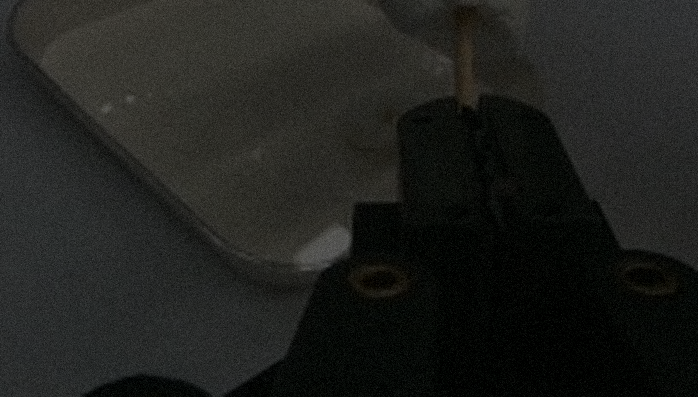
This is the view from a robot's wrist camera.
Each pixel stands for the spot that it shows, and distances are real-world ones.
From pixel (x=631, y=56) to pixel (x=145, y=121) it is 22.1cm.
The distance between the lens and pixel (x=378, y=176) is 25.4cm.
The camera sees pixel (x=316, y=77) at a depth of 28.3cm.
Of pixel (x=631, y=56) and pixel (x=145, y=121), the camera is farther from pixel (x=631, y=56).
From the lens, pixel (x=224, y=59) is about 27.9cm away.
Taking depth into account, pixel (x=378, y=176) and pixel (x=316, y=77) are 5.3cm apart.
